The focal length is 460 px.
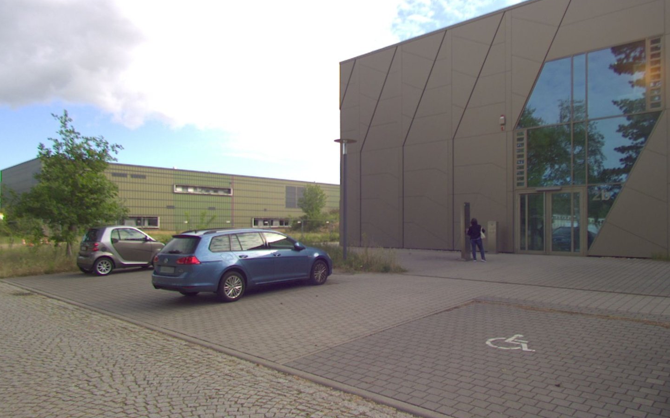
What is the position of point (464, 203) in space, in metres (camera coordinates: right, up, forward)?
(4.61, 0.19, 16.17)

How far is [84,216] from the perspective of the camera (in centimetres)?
1767

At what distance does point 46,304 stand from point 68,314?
196cm

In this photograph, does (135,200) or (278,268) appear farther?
(135,200)

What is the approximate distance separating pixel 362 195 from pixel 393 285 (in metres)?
13.1

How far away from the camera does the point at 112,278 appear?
14.6m

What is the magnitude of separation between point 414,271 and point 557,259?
19.0 ft

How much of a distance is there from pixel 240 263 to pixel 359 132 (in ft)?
51.7

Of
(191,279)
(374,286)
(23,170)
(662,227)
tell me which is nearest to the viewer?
(191,279)

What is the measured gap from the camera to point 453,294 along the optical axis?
31.9 ft

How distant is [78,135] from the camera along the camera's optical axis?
1748 cm

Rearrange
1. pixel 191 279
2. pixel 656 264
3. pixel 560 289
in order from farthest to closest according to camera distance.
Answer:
pixel 656 264
pixel 560 289
pixel 191 279

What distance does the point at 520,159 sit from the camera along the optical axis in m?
18.4

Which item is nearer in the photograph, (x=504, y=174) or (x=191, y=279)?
(x=191, y=279)

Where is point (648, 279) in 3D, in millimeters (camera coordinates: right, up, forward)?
(7652, -1661, 10931)

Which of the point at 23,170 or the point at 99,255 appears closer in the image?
the point at 99,255

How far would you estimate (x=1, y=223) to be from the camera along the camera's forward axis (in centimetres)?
4721

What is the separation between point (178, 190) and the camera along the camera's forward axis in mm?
76103

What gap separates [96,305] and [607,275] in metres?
12.3

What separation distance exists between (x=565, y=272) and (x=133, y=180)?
69.2 m

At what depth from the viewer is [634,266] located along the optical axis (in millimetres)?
13329

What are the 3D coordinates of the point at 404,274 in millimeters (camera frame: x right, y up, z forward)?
(2024, -1853, 13245)

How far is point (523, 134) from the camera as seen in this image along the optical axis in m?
18.4
